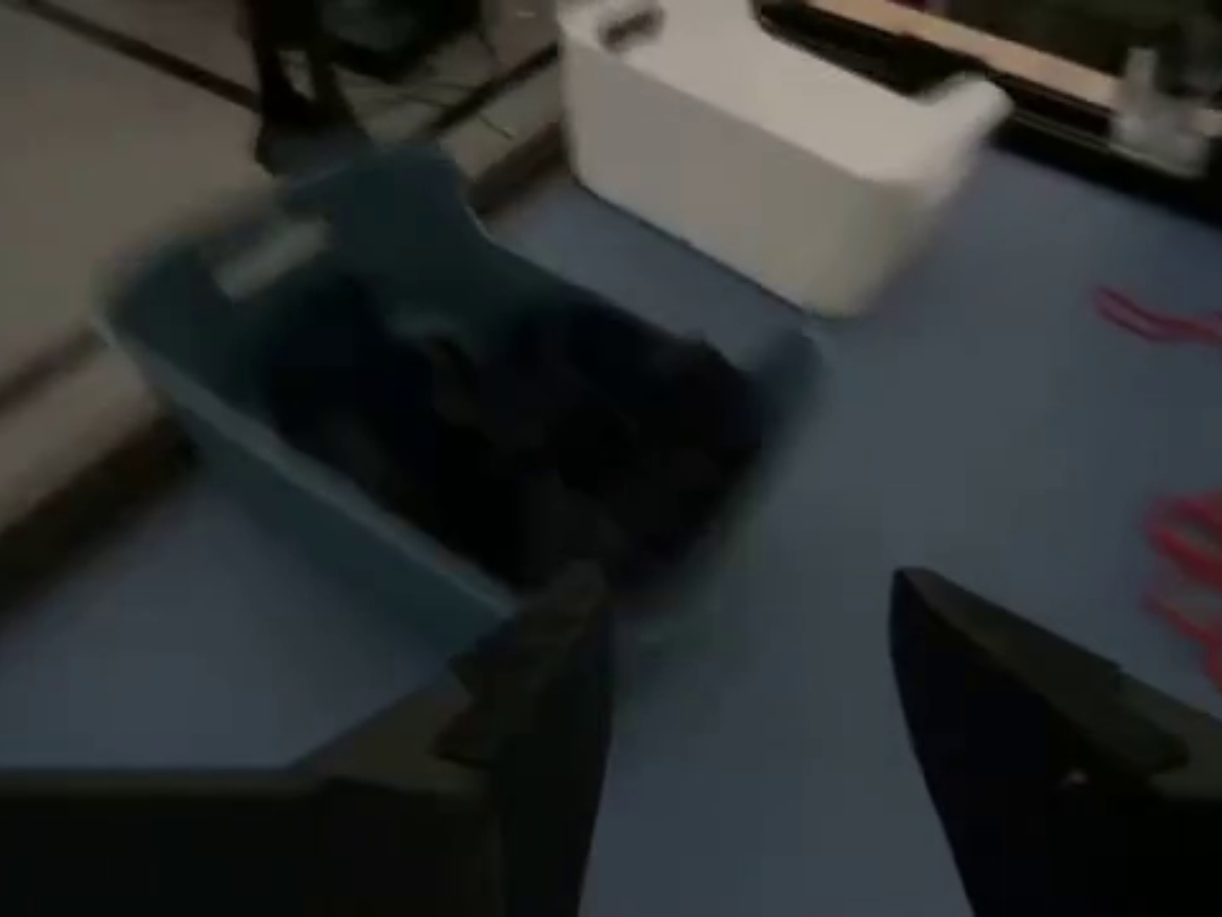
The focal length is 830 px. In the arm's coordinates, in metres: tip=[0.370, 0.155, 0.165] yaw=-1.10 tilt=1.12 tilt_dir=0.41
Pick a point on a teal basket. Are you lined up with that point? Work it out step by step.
Teal basket: pixel (451, 419)
Spot straight below the gripper: below the picture
Error right in the picture ≈ -0.074 m
Error up in the picture ≈ 0.133 m
Picture right, in the arm's axes = (cos(yaw), sin(yaw)) = (cos(-1.10), sin(-1.10)) = (0.454, -0.891)
Picture up, in the arm's axes = (-sin(yaw), cos(yaw)) = (0.891, 0.454)
Move = error right × picture right + error up × picture up = -0.074 × (0.454, -0.891) + 0.133 × (0.891, 0.454) = (0.085, 0.126) m
Goal = tip + move = (0.370, 0.155) + (0.085, 0.126) = (0.455, 0.281) m
Distance to move = √(0.085² + 0.126²) = 0.152 m
Lined up (within 0.02 m)? 0.152 ≥ 0.02, so no
